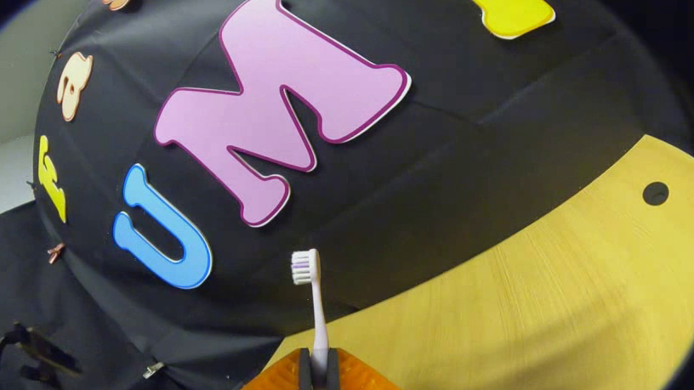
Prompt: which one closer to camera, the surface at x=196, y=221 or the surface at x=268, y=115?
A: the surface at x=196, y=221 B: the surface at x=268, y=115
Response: B

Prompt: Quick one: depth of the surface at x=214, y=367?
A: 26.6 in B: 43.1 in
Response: A

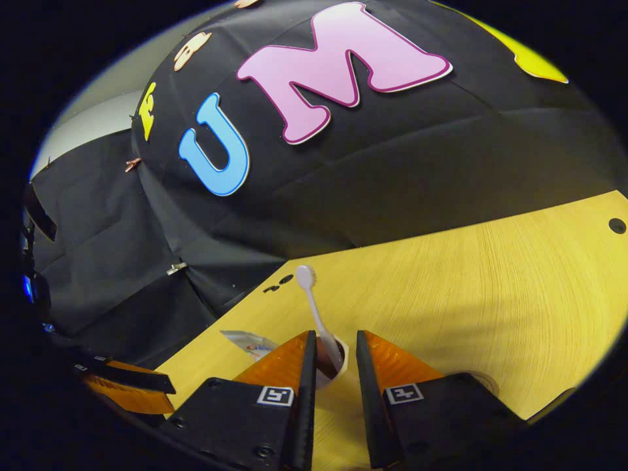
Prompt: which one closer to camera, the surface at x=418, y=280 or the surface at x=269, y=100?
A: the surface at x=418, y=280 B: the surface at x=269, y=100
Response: A

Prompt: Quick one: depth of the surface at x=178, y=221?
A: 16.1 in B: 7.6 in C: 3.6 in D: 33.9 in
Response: D

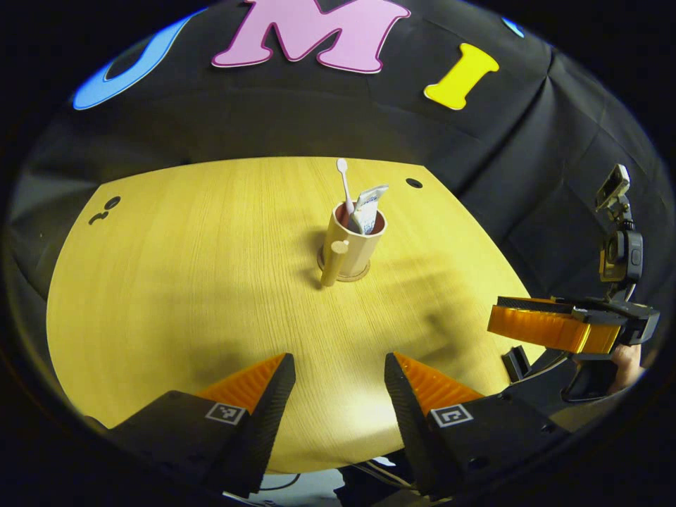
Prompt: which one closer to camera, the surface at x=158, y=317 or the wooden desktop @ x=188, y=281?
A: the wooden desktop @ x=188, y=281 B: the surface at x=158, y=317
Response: B

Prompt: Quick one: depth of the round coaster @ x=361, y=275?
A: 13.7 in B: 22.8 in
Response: A

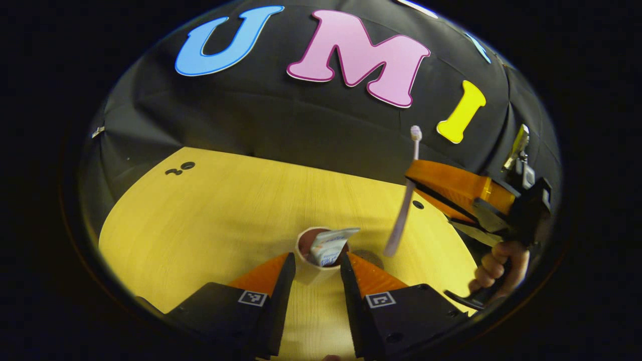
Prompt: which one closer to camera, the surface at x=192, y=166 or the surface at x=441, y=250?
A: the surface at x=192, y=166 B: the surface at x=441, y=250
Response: B

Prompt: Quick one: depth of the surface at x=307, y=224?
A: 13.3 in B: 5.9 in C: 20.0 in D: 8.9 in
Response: A

